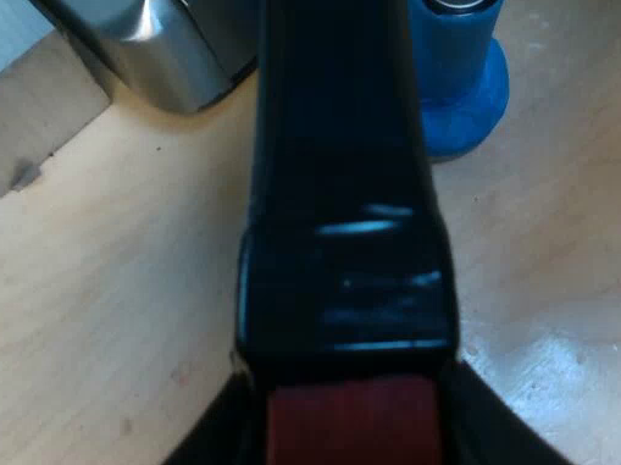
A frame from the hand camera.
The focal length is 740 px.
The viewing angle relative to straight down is 15 deg.
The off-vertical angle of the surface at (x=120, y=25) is 60 deg.
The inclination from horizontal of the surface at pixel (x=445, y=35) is 87 deg.
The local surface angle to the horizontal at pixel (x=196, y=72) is 77 deg.
